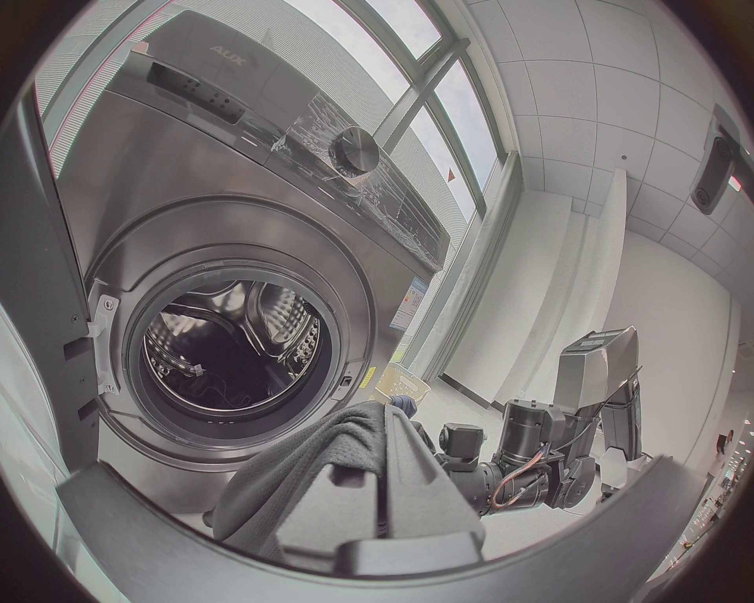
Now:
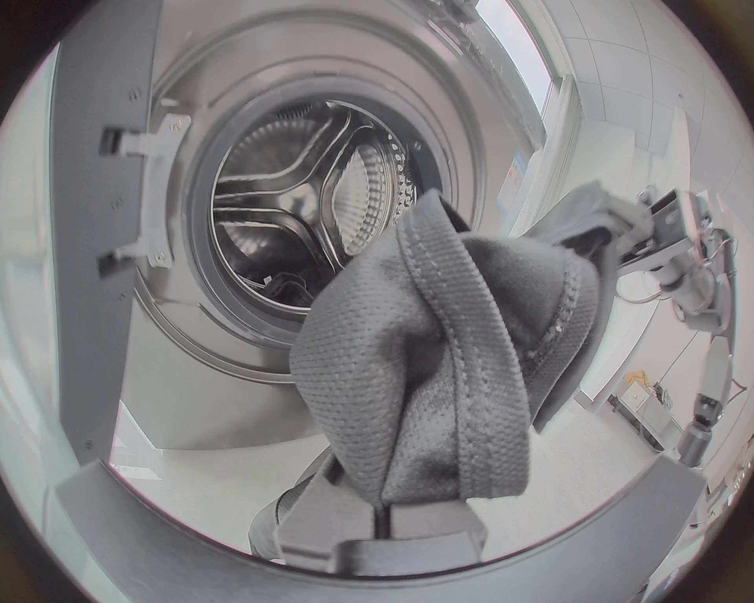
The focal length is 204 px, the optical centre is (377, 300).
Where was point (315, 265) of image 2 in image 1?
[242, 352]
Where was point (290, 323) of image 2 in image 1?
[207, 424]
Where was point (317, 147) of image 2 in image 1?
hidden
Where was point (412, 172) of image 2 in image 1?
[309, 309]
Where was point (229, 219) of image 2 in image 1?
[164, 309]
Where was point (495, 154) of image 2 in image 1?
[386, 291]
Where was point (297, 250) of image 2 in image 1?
[224, 341]
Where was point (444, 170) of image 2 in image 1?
[328, 320]
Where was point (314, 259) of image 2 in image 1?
[240, 346]
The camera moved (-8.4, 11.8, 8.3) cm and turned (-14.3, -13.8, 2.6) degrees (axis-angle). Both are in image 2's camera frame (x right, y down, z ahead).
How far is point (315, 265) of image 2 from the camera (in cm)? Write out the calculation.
In image 1: (242, 352)
Lens distortion: too large to triangulate
Estimated depth: about 51.2 cm
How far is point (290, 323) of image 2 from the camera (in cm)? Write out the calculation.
In image 1: (207, 424)
Lens distortion: too large to triangulate
Estimated depth: about 27.9 cm
